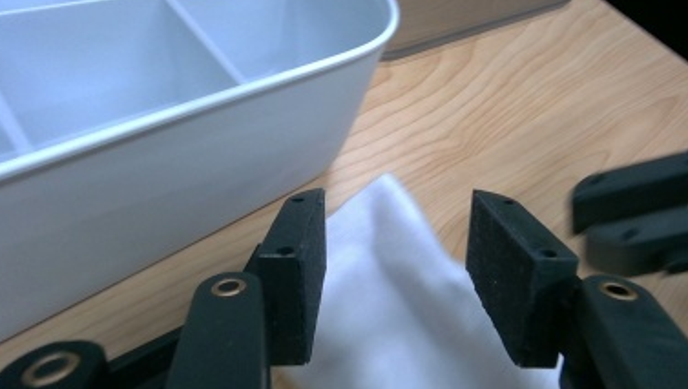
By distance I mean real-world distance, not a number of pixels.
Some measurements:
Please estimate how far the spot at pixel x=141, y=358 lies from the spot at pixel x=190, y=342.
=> 1.5 cm
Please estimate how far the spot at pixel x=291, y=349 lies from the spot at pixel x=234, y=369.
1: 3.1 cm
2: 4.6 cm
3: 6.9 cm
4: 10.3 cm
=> 1
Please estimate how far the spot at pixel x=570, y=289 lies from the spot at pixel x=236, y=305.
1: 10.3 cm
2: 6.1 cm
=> 2
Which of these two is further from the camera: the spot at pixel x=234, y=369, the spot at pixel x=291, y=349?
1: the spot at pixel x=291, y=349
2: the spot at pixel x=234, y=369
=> 1
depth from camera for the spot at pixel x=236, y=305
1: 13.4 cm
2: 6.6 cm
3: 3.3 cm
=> 2
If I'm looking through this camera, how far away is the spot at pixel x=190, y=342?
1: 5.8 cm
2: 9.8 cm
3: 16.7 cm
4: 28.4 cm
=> 1
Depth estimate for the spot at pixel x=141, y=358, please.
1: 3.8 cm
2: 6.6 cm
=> 2
